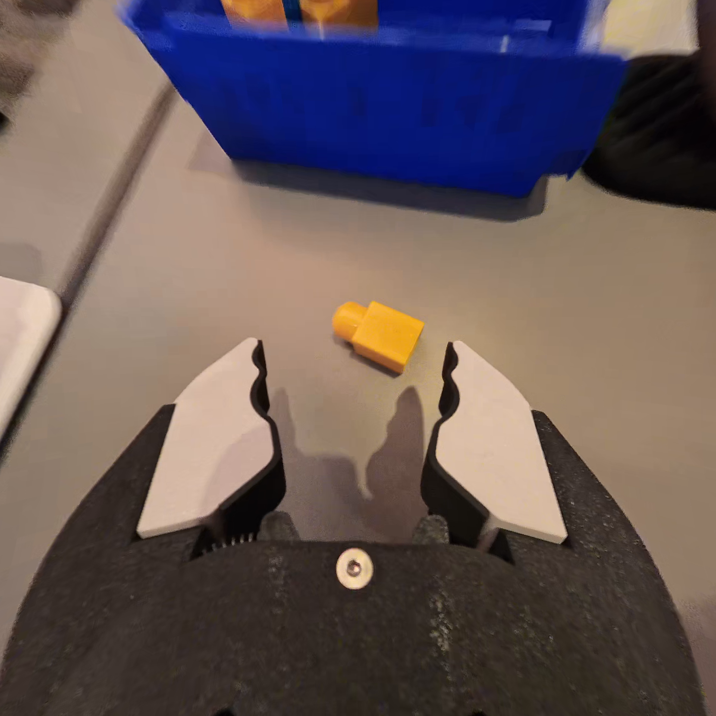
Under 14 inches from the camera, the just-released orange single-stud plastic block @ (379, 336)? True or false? true
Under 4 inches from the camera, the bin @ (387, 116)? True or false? false
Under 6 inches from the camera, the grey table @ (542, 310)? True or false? false
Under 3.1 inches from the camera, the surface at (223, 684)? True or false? true
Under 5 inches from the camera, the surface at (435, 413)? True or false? false
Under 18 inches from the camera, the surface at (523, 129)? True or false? true
